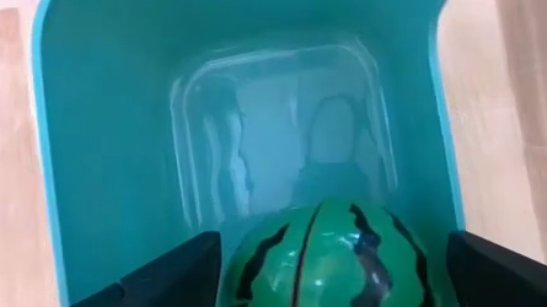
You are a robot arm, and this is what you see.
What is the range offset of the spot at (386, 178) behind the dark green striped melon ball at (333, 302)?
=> About 58 mm.
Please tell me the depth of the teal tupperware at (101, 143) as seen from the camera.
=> About 120 mm.
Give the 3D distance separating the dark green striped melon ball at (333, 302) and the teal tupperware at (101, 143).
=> About 80 mm.
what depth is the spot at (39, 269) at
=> About 164 mm.
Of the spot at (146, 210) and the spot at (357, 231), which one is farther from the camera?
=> The spot at (146, 210).
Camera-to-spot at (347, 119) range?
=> About 151 mm.
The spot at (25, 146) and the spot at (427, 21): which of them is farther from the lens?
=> The spot at (25, 146).
